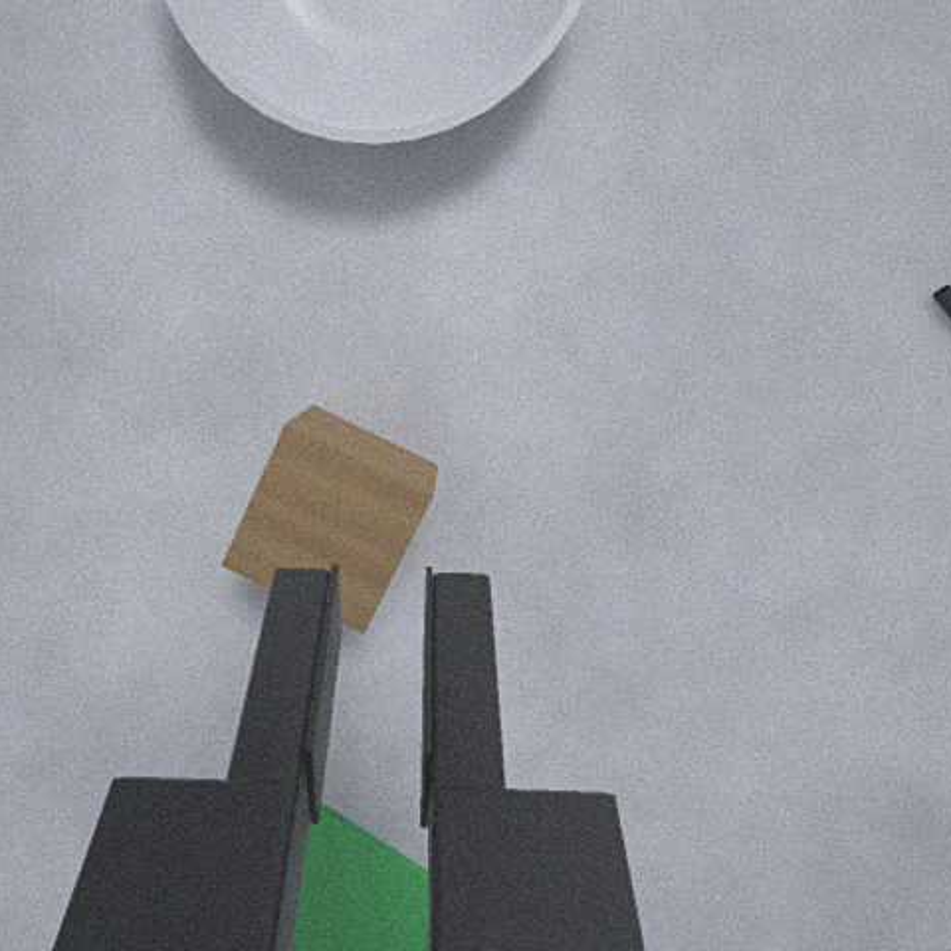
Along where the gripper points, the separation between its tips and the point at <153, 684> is 9.0 cm.
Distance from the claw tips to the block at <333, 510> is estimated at 9.1 cm.
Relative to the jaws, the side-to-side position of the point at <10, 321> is 11.9 cm to the left.
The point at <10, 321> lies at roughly 25.7 cm from the camera.
